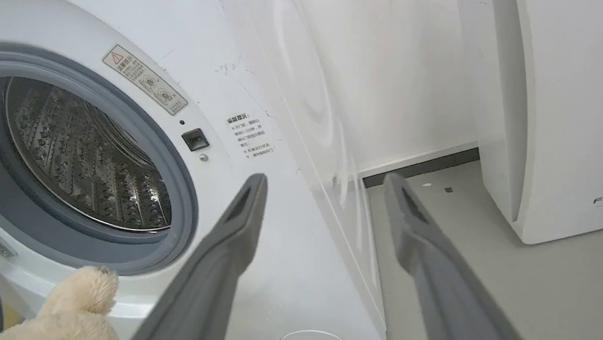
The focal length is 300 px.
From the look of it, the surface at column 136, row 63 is 11.4 inches from the camera.
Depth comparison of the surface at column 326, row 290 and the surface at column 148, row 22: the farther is the surface at column 326, row 290.
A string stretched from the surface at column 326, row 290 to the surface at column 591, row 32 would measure 18.8 inches.
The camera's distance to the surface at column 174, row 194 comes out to 14.4 inches.
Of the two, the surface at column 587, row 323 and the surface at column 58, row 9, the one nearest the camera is the surface at column 58, row 9.
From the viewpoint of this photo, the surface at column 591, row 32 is 13.1 inches away.
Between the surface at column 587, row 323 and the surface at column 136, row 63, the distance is 28.1 inches.
